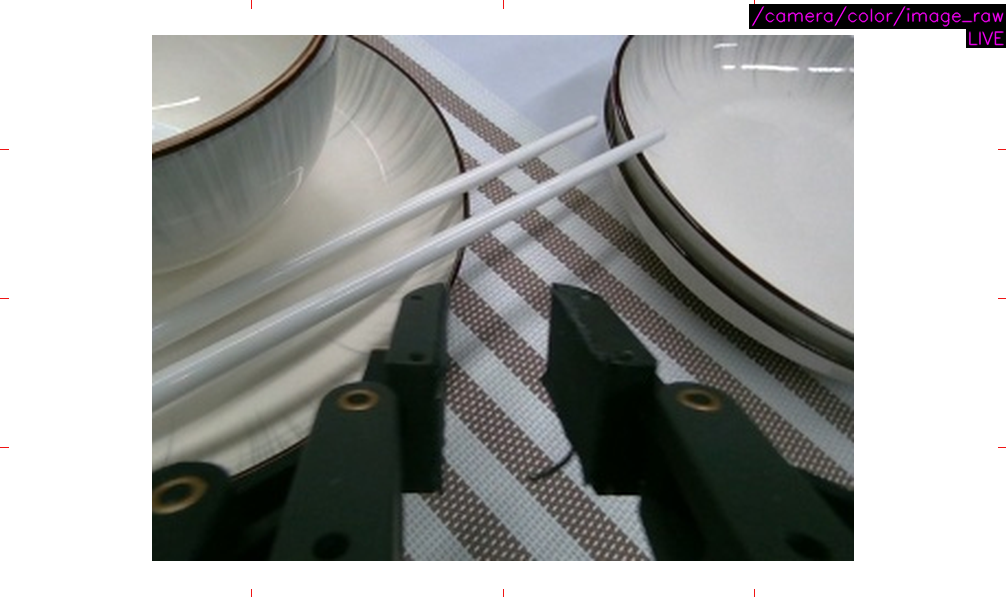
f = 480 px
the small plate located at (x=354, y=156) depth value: 16.8 centimeters.
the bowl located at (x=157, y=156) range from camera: 7.5 centimeters.
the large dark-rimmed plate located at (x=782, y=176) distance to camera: 21.1 centimeters.
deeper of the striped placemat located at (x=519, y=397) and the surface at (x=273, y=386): The striped placemat located at (x=519, y=397).
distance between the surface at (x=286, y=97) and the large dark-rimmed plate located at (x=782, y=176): 20.0 centimeters.
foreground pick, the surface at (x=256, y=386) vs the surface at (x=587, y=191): The surface at (x=256, y=386).
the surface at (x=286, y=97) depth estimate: 9.1 centimeters.
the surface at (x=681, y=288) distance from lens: 18.1 centimeters.
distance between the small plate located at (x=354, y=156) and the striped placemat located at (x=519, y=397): 10.3 centimeters.
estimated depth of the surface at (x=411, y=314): 8.5 centimeters.
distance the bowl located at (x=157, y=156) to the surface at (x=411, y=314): 5.1 centimeters.
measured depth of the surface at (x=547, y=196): 13.1 centimeters.
